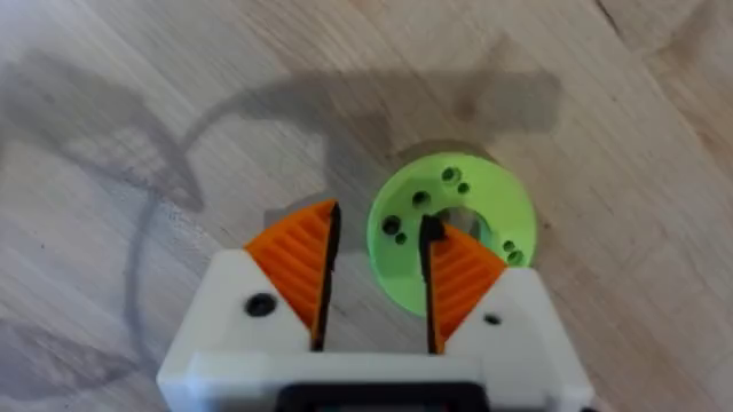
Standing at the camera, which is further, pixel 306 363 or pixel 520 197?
pixel 520 197

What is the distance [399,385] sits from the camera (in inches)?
4.27

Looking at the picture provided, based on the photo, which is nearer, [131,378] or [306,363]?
[306,363]

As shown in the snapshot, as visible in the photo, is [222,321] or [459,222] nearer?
[222,321]

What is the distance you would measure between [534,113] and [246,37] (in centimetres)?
15.1

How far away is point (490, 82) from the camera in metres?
0.22

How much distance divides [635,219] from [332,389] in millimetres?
212

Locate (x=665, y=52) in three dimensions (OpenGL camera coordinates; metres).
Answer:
(0.155, 0.078, -0.220)

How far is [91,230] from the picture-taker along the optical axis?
8.45 inches

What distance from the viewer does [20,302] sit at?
0.22 metres

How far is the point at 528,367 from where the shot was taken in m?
0.12

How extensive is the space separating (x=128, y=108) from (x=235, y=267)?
0.366ft

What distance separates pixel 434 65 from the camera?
0.21 m

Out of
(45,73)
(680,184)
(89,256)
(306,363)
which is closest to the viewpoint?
(306,363)

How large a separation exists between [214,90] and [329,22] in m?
0.07

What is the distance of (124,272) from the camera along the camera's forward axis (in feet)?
0.72

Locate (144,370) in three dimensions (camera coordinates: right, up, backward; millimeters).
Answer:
(-127, -96, -234)

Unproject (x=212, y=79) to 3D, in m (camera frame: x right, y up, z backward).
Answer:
(-0.077, 0.059, -0.204)

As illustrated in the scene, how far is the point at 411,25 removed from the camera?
0.21 meters

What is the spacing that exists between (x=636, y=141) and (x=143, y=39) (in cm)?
25.8

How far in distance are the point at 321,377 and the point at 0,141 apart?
0.20 meters

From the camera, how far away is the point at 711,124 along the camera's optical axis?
231 mm

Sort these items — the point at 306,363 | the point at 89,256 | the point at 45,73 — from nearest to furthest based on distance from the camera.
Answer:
the point at 306,363 < the point at 45,73 < the point at 89,256
